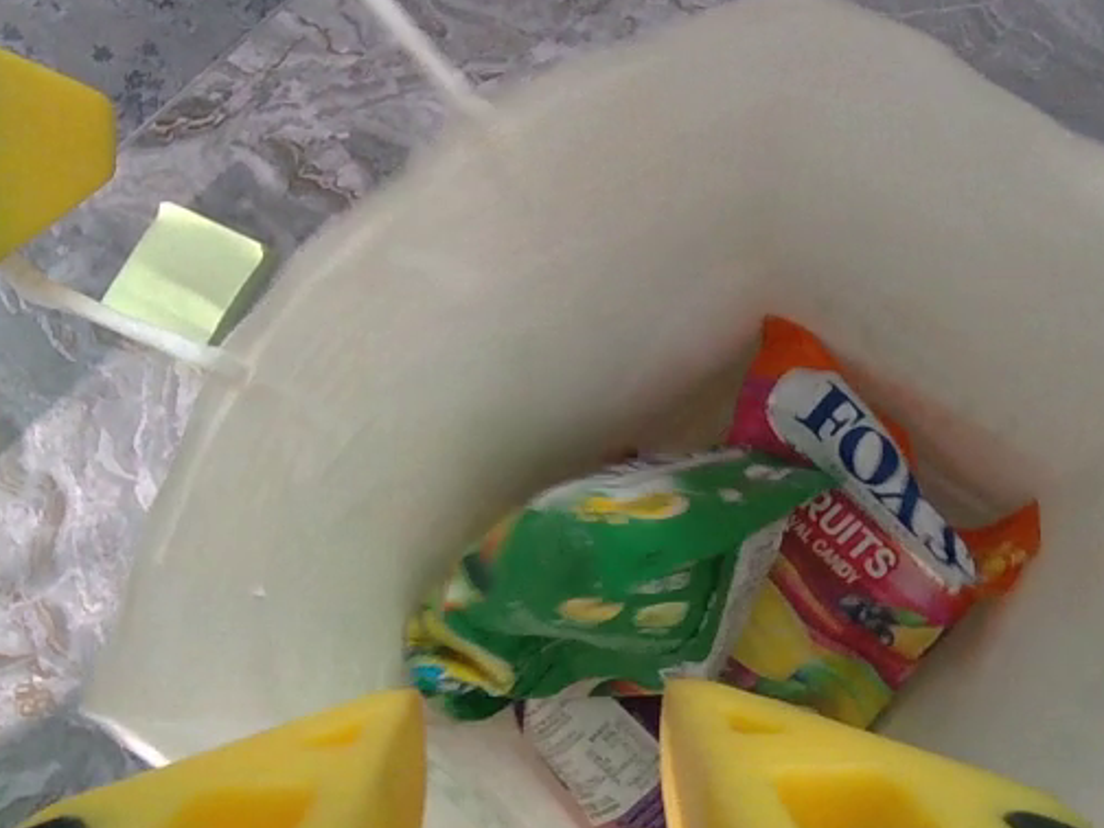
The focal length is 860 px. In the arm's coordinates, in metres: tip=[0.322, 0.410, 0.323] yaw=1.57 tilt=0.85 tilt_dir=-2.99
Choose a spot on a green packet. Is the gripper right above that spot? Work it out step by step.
Green packet: at (623, 581)
Where the gripper would land: (657, 746)
Gap right in the picture ≈ -0.002 m
Gap up in the picture ≈ 0.043 m
Picture right, in the arm's axes = (cos(yaw), sin(yaw)) = (cos(1.57), sin(1.57)) = (0.001, 1.000)
Picture up, in the arm's axes = (-sin(yaw), cos(yaw)) = (-1.000, 0.001)
Move = gap right × picture right + gap up × picture up = -0.002 × (0.001, 1.000) + 0.043 × (-1.000, 0.001) = (-0.043, -0.002) m
Goal = tip + move = (0.322, 0.410) + (-0.043, -0.002) = (0.279, 0.408) m
Distance to move = √((-0.043)² + (-0.002)²) = 0.043 m
Lined up (within 0.02 m)? 0.043 ≥ 0.02, so no
